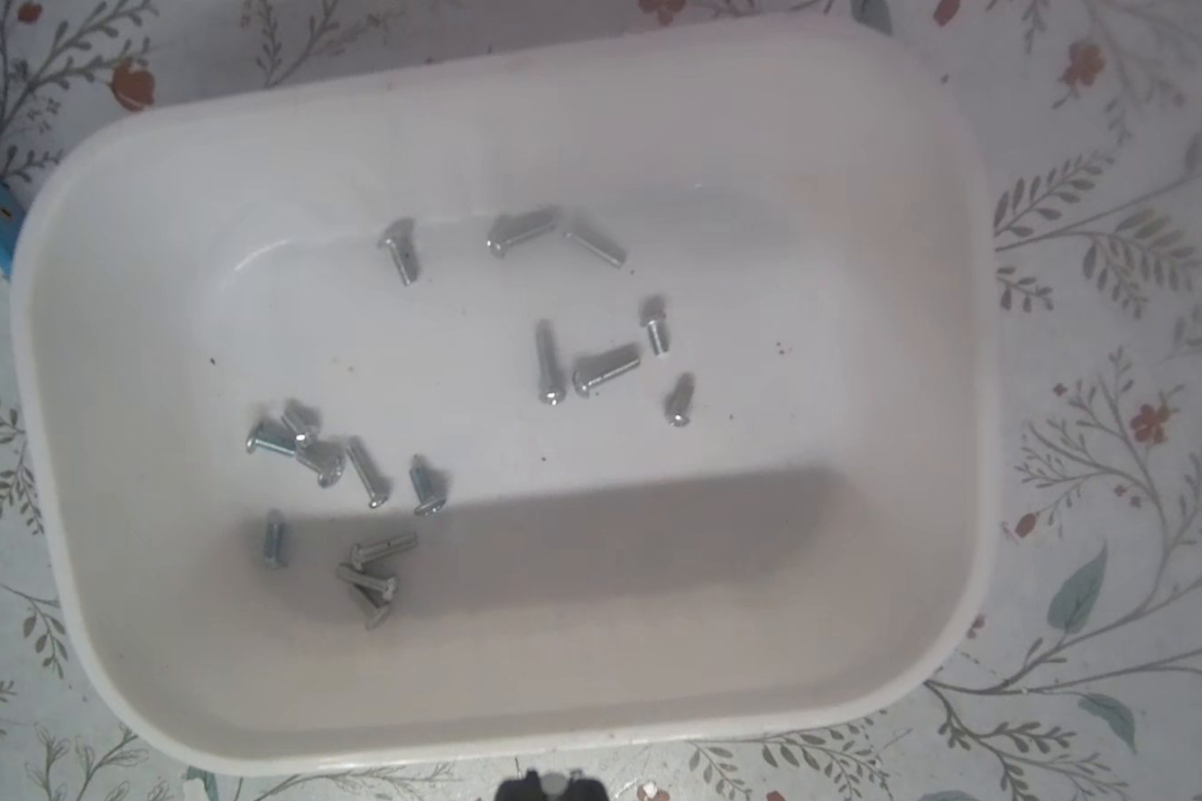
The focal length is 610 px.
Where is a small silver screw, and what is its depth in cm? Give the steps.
Position in the image: (542, 332)
Endpoints: (546, 321), (554, 404)
Apparent size = √((554 - 546)² + (404 - 321)²) = 83 px
Physical size ≈ 2.7 cm
Distance = focal length × physical size / apparent size = 610 × 2.7 / 83 = 19.8 cm
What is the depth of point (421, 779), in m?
0.237
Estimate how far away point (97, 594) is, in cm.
16.8
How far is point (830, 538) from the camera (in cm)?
21.1
